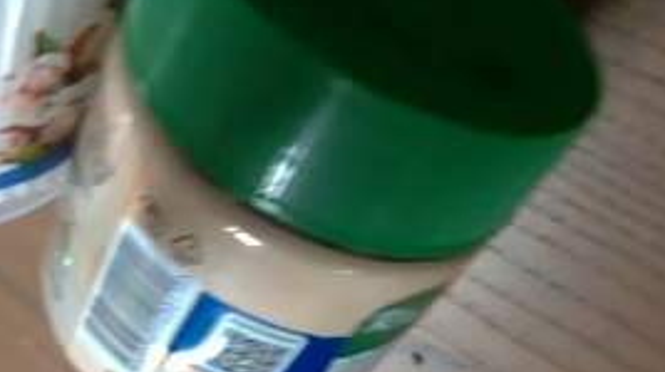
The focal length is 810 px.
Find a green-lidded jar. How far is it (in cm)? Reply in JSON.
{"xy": [348, 100], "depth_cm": 9.0}
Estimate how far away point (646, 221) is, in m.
0.15
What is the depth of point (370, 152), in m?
0.09
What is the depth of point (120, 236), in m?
0.12
